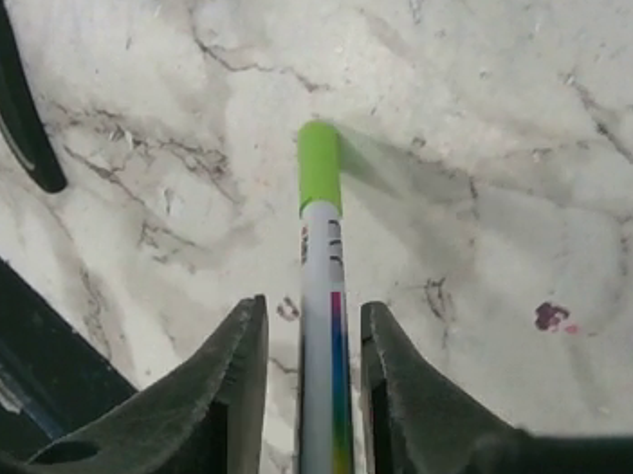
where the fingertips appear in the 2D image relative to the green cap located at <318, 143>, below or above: Below.
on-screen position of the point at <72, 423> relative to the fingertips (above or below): Below.
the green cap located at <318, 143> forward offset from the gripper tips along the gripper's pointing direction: 3 inches.
